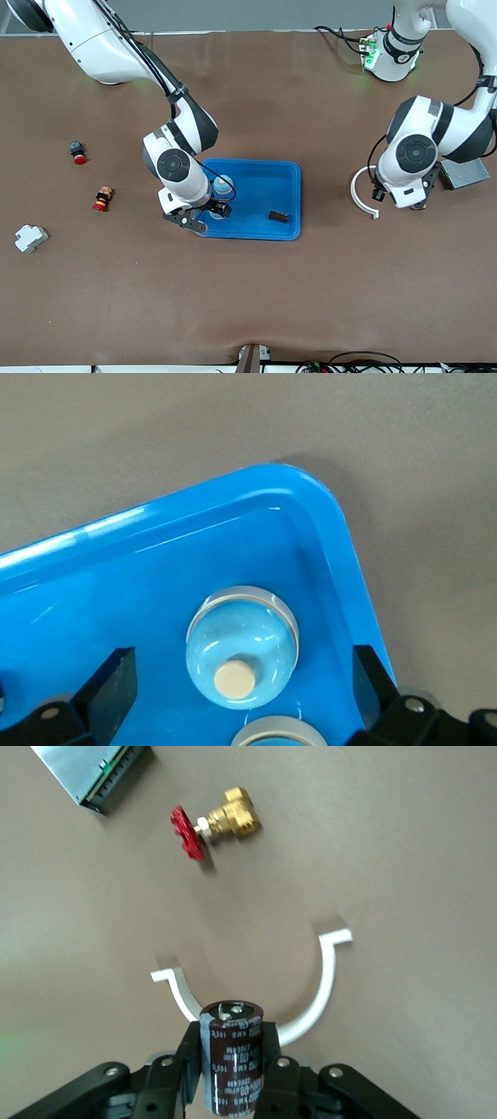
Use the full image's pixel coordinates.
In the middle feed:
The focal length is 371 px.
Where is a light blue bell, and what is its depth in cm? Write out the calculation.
Pixel: (243, 646)
Endpoints: (242, 586), (242, 709)
Apparent span = 709 - 586 = 123 px
Actual span ≈ 6.4 cm
Distance from the camera = focal length × actual span / apparent span = 371 × 6.4 / 123 = 19.3 cm
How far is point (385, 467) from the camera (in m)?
0.200
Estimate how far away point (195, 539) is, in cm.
21.0
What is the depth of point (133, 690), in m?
0.147
